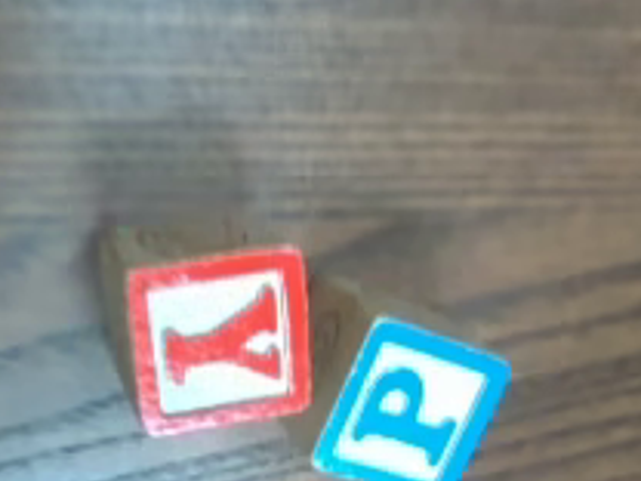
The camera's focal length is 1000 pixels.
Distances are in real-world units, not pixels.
* **Euclidean distance the spot at column 374, row 343 to the spot at column 454, row 201:** 4.5 cm.
* **the spot at column 374, row 343 vs the spot at column 528, row 309 closest:** The spot at column 374, row 343.
* **sensor-to-spot at column 355, row 430 distance:** 17.7 cm.
* **measured depth of the spot at column 583, row 405:** 23.1 cm.
